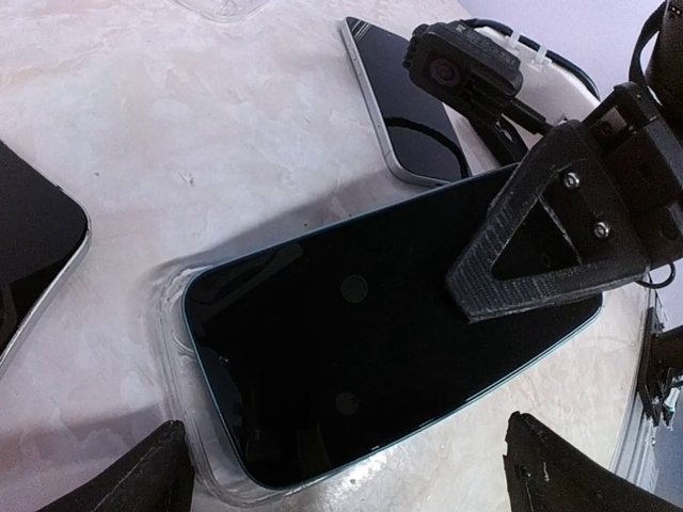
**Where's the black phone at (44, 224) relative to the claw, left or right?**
The black phone at (44, 224)? left.

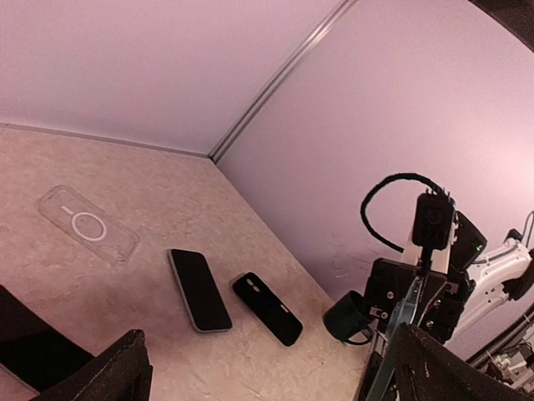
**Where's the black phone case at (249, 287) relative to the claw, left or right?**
The black phone case at (249, 287)? left.

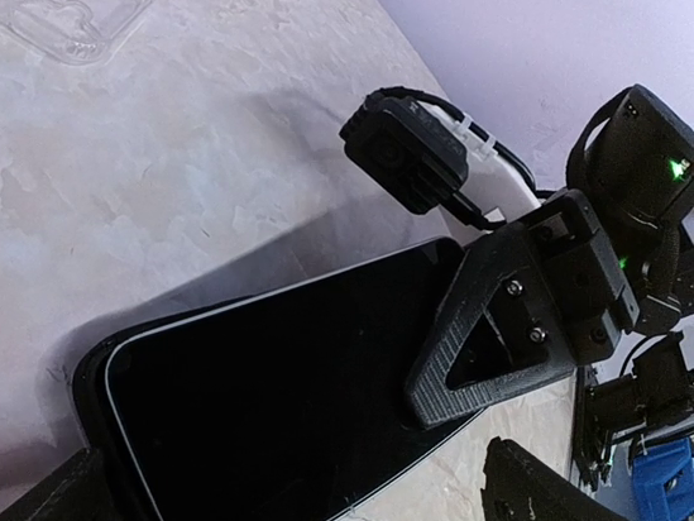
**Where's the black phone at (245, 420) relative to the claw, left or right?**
The black phone at (245, 420)? left.

